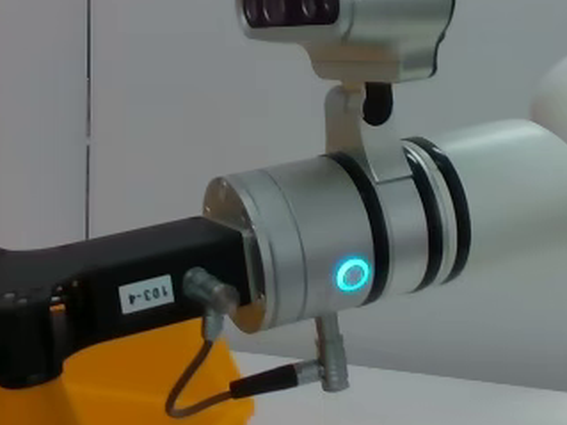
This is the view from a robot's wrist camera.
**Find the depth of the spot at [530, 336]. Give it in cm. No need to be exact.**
84

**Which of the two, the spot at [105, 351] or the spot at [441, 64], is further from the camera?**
spot at [441, 64]

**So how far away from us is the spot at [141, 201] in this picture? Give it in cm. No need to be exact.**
90

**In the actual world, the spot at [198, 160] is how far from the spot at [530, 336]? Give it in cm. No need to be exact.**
30

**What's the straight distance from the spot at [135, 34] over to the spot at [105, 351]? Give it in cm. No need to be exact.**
38

